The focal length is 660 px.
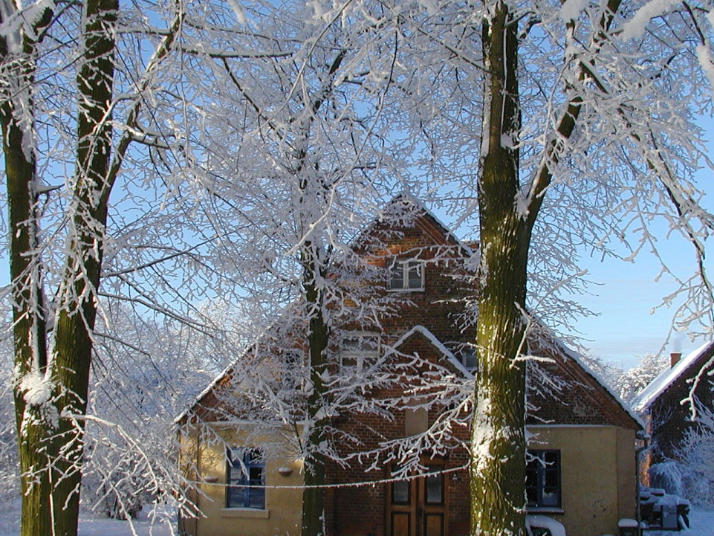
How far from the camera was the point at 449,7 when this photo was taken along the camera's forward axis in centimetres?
795

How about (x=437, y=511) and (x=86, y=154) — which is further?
(x=437, y=511)

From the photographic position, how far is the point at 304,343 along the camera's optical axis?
15.5m

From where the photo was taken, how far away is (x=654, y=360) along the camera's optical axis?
4.71 m

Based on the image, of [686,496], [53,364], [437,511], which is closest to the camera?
[53,364]

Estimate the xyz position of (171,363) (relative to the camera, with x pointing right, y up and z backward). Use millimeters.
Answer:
(-2664, -1373, -9590)

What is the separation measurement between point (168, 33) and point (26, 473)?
4.52m

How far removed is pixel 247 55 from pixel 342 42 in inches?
59.6

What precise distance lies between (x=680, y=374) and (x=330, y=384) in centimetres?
2248

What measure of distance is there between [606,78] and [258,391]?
10.7m

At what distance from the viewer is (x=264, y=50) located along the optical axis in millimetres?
7595

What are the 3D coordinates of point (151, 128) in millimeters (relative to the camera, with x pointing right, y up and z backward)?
(-2101, 1422, -6879)

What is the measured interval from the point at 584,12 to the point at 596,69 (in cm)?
74

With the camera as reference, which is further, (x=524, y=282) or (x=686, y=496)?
(x=686, y=496)

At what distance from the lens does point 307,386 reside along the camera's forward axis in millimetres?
14504

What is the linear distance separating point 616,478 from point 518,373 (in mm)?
11173

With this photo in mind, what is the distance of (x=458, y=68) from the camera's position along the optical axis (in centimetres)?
815

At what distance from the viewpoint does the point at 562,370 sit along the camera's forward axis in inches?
647

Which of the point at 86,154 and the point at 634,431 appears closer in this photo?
the point at 86,154

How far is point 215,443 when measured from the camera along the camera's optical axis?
17125 mm

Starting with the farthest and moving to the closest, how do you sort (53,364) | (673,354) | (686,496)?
(673,354), (686,496), (53,364)

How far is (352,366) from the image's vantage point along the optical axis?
16644 millimetres

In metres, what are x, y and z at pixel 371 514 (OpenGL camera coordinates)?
(0.36, -5.98, -16.01)
